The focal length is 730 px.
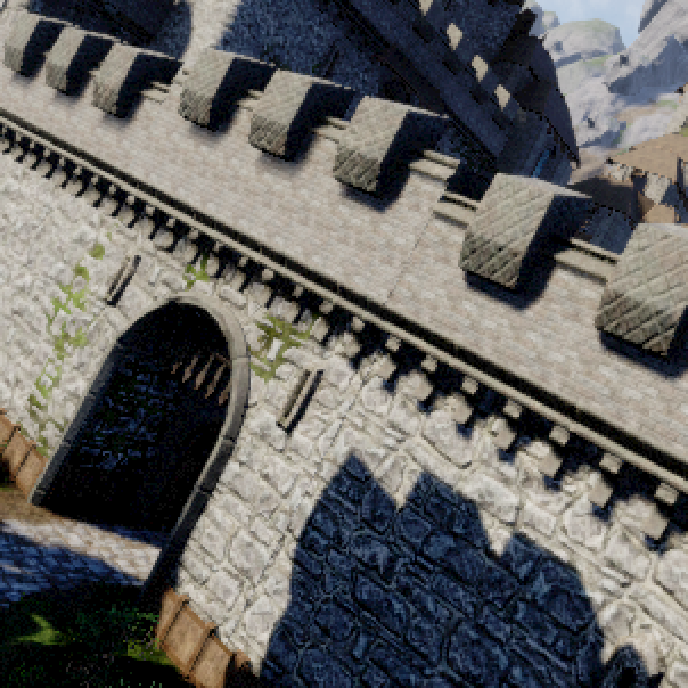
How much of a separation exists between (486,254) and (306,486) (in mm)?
5980

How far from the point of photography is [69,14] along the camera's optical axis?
34184mm

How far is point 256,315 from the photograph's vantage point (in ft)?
56.8

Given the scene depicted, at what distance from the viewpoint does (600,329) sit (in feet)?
36.8

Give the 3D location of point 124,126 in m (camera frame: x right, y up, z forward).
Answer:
(-5.76, 5.98, 21.87)

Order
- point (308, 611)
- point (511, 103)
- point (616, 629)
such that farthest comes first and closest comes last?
point (511, 103), point (308, 611), point (616, 629)

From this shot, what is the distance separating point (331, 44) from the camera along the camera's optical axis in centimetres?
3571

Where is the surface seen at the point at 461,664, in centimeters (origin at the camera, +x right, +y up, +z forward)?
(201, -538, 1204)

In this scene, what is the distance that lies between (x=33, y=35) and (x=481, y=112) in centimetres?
2580

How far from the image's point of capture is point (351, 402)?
14.9 metres

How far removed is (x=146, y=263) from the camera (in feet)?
66.8

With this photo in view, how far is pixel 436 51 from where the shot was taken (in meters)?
39.4

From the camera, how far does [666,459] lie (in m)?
10.3

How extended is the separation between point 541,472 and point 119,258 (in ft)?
45.0

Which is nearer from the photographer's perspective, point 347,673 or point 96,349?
point 347,673

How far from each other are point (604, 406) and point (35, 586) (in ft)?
40.6

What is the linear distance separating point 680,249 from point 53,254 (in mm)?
18413

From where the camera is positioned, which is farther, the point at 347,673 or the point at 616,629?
the point at 347,673

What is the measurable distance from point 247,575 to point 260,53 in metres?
25.3

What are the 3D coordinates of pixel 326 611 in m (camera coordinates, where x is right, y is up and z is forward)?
(-0.22, -5.04, 14.03)

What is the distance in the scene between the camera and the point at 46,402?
840 inches

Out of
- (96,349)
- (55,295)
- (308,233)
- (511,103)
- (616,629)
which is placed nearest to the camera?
(616,629)

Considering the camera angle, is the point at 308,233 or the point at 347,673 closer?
the point at 347,673
